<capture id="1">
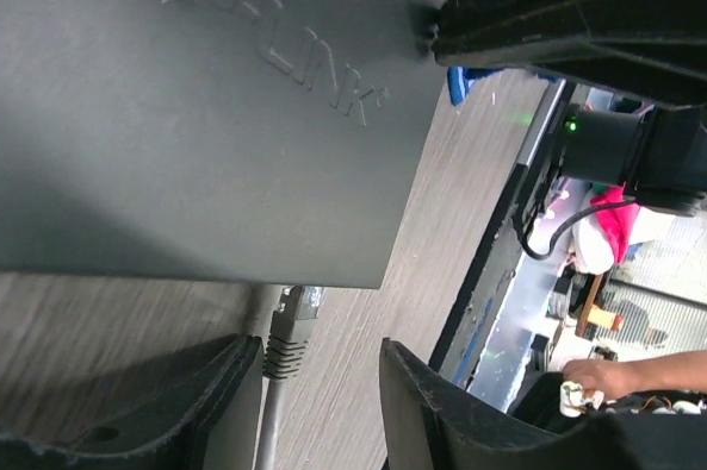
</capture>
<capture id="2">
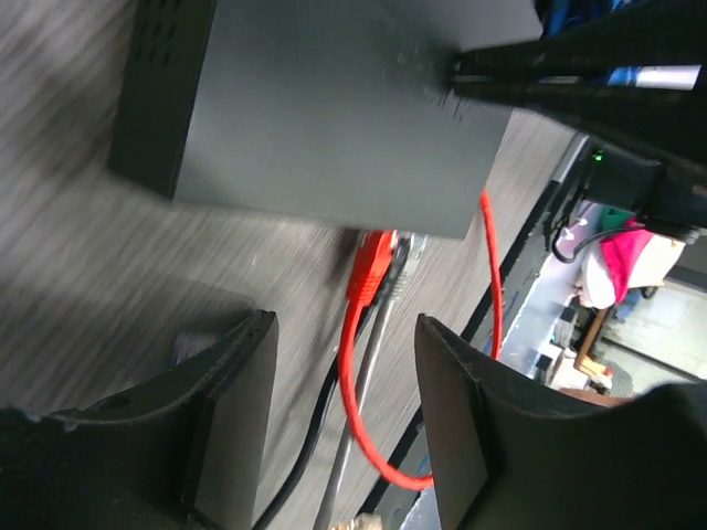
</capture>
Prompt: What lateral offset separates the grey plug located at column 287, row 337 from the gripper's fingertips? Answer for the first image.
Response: 1.0cm to the left

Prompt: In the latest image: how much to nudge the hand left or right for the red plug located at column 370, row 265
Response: 1.0cm to the right

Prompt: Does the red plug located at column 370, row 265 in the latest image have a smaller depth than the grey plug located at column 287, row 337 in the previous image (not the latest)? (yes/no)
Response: No

